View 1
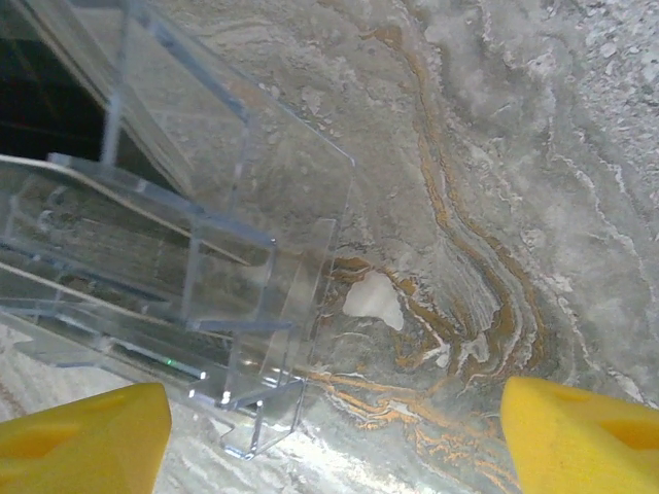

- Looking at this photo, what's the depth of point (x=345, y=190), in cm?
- Maybe 14.2 cm.
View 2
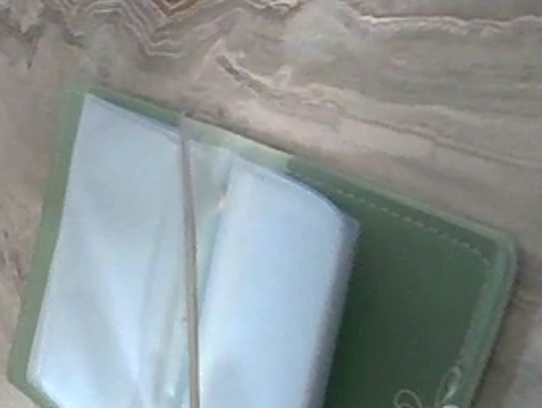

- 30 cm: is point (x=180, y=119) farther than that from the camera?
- No
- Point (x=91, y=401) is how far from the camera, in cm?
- I'd estimate 22.6 cm.
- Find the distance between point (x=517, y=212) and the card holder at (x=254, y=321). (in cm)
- About 5.5 cm.
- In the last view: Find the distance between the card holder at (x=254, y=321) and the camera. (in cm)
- The card holder at (x=254, y=321) sits about 15.9 cm away.
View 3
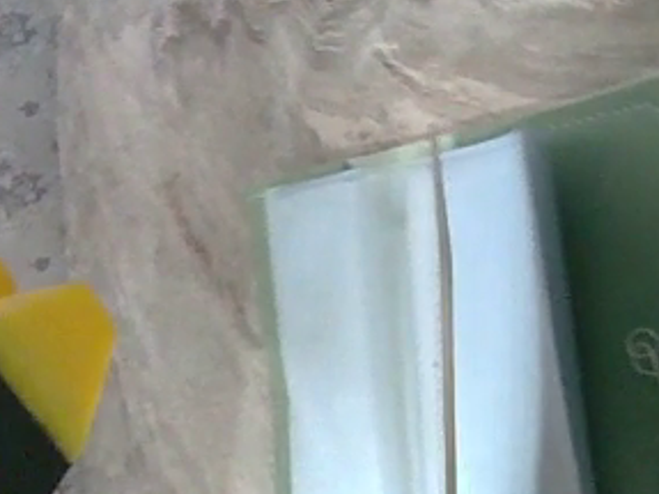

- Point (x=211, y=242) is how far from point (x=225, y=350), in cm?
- My estimate is 3.8 cm.
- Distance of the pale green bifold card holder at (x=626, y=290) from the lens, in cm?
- Close to 12.4 cm.
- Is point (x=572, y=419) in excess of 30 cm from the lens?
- No
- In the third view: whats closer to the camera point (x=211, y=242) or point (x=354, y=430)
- Point (x=354, y=430) is closest.
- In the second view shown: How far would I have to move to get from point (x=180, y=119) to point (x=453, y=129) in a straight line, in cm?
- About 8.4 cm, straight-line.
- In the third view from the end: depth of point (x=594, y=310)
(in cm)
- It's about 11.6 cm away.
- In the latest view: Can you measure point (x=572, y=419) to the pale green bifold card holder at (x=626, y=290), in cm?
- That's roughly 2.2 cm.
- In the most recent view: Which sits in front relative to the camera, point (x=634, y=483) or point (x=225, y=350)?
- Point (x=634, y=483) is closer to the camera.
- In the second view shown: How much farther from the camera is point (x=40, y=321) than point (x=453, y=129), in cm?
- Point (x=40, y=321) sits 11.3 cm further back.
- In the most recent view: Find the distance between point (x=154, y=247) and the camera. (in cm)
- Around 40.3 cm.
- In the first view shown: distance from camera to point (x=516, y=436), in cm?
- Maybe 8.8 cm.
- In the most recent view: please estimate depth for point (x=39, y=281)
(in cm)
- Depth: 71.3 cm.
